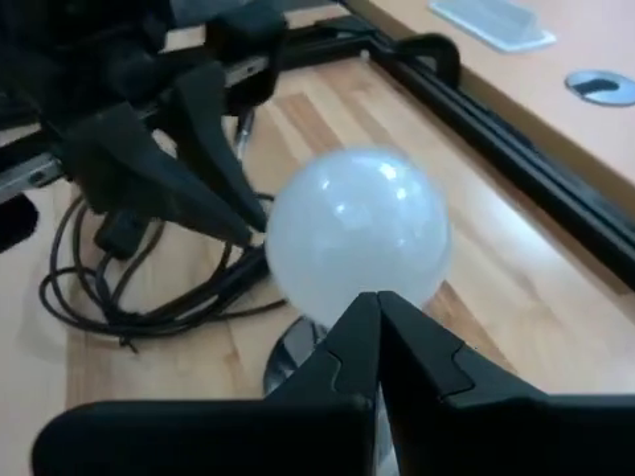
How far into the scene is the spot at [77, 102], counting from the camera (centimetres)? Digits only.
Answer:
18.3
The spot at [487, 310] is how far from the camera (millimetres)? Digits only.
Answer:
260
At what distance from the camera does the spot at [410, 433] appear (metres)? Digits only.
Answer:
0.075
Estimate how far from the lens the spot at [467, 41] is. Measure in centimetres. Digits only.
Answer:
51.6
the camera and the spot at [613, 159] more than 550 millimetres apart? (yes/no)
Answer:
no
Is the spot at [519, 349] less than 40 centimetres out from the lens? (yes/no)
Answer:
yes
